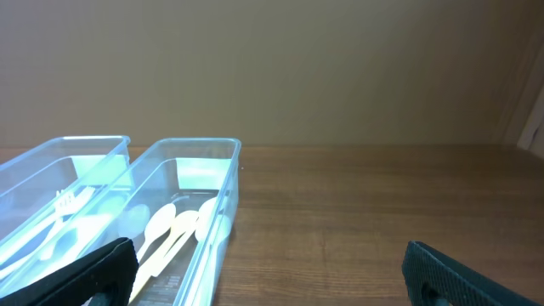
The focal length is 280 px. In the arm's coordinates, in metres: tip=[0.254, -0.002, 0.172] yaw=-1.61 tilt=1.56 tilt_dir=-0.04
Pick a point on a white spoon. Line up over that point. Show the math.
White spoon: pixel (159, 224)
Spot straight below the gripper: below the picture
Gap right in the picture ≈ -0.159 m
Gap up in the picture ≈ 0.236 m
Picture right, in the arm's axes = (cos(yaw), sin(yaw)) = (cos(-1.61), sin(-1.61)) = (-0.039, -0.999)
Picture up, in the arm's axes = (-sin(yaw), cos(yaw)) = (0.999, -0.039)
Move = gap right × picture right + gap up × picture up = -0.159 × (-0.039, -0.999) + 0.236 × (0.999, -0.039) = (0.242, 0.150) m
Target = tip + move = (0.254, -0.002) + (0.242, 0.150) = (0.496, 0.148) m
Distance to move = √(0.242² + 0.150²) = 0.285 m
Lined up before the move (within 0.02 m)? 0.285 ≥ 0.02, so no
